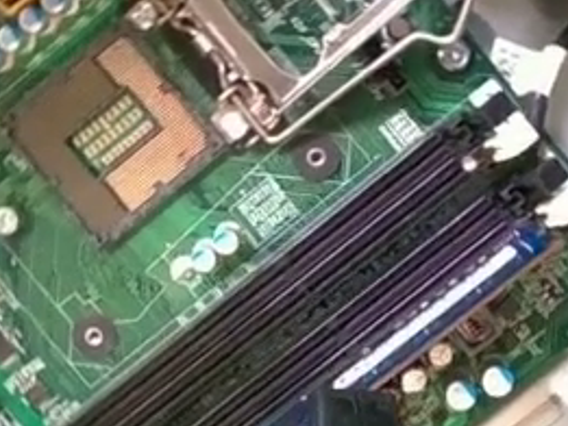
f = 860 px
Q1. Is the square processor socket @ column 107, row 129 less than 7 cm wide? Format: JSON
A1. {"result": true}

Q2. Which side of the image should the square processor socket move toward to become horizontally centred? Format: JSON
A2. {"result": "right"}

